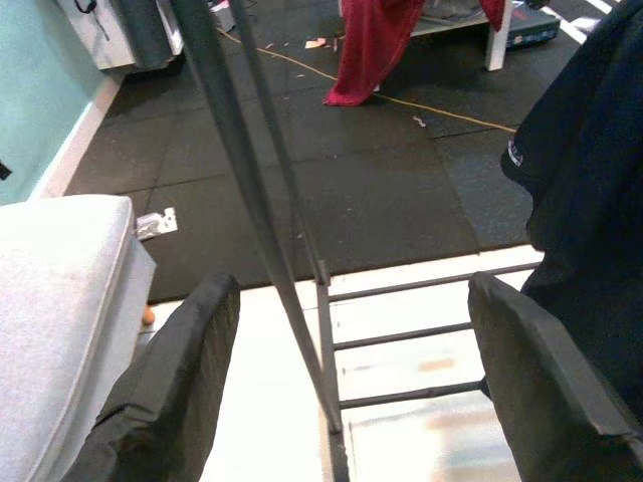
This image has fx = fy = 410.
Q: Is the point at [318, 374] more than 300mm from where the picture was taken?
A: Yes.
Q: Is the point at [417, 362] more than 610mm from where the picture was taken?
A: Yes.
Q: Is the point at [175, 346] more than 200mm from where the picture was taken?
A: No.
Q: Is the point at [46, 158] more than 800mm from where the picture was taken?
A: Yes.
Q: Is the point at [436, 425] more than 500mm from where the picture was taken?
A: Yes.
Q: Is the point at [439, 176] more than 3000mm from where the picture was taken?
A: No.
